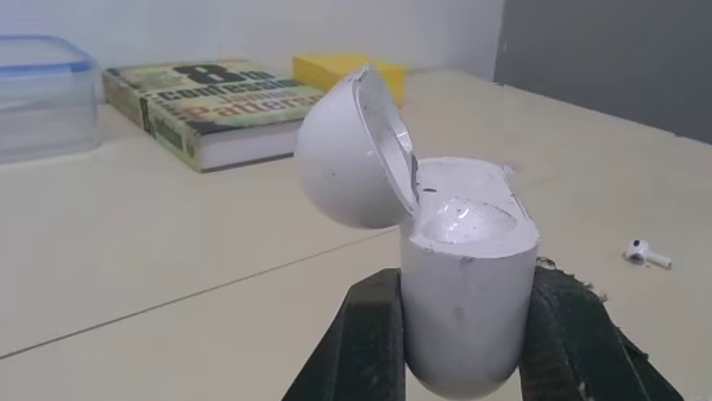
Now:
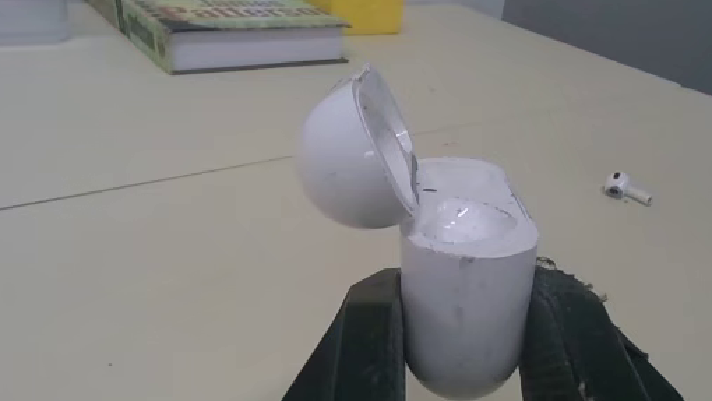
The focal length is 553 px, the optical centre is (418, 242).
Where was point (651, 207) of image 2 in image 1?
[672, 271]
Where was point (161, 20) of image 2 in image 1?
[188, 123]
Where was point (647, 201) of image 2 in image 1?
[667, 265]
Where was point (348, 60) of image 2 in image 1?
hidden
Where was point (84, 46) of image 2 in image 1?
[114, 151]
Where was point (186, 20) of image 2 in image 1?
[211, 120]
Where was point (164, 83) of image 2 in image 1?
[192, 183]
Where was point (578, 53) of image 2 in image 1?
[574, 111]
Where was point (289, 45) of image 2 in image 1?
hidden
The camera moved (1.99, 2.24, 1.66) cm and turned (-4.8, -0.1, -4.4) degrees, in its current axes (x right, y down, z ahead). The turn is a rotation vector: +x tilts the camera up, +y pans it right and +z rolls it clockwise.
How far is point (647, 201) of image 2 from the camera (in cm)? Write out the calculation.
In image 1: (667, 265)
Lens distortion: small
Corrected for the turn = (667, 265) rotated by (4.8, 0.1, 4.4) degrees = (667, 238)
Shift in y = 238 - 201 = 37 px
Pixels from centre = 238 - 242 = -4 px
Depth = (focal length × move down - pixels from centre × move ahead) / shift = (553 × 2.24 - (-4) × 1.66) / 37 = (1238.72 - (-6.64)) / 37 = 1245.36 / 37 = 33.7 cm
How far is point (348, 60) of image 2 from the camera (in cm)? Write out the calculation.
In image 1: hidden, so can't triangulate
Estimated depth ≈ 50.1 cm
